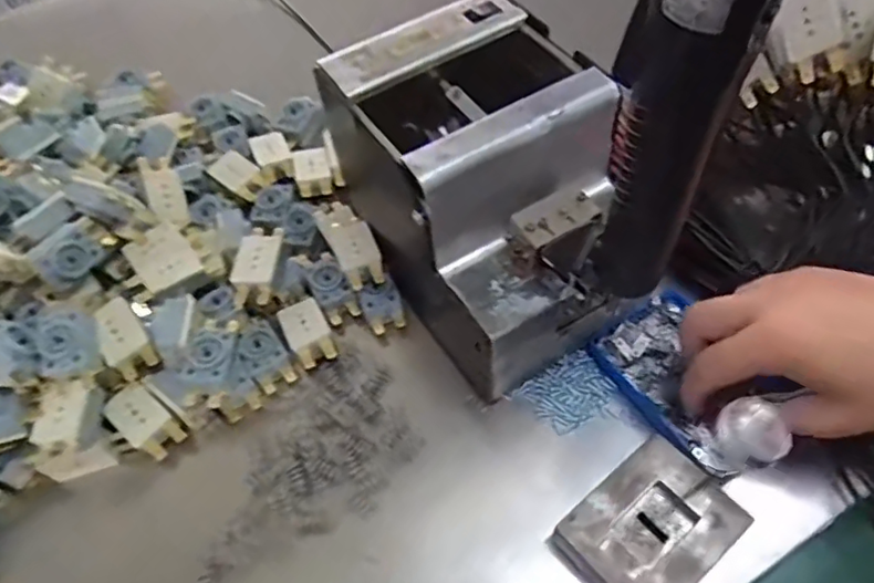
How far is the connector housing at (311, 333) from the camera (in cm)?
41.7
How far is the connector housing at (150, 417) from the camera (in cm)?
39.0
